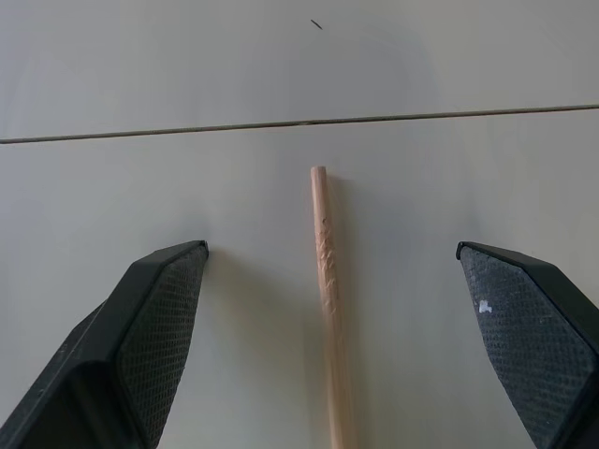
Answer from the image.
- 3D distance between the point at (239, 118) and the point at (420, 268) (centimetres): 7.5
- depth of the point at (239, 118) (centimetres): 12.2
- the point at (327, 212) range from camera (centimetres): 11.0
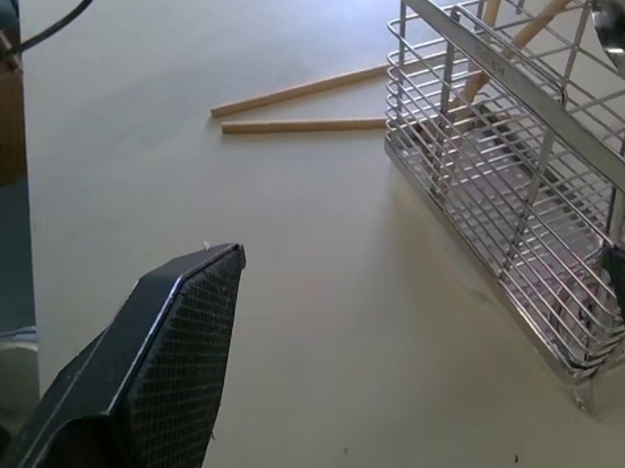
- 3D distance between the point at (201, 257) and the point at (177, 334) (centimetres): 2.2
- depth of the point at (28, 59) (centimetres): 48.6
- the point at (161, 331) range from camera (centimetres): 6.8
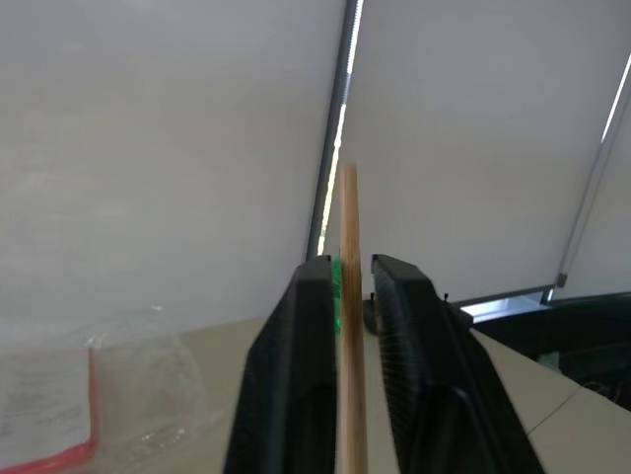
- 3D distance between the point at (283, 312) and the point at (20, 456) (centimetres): 39.7
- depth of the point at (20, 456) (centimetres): 33.0
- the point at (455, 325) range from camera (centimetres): 6.8
